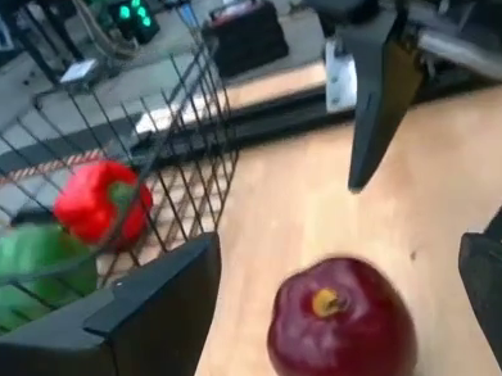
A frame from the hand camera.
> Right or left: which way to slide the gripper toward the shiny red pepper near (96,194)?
left
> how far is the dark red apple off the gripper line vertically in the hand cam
0.067 m down
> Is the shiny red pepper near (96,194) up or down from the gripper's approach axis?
down
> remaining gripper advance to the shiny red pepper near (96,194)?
0.240 m
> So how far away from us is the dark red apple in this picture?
0.172 m
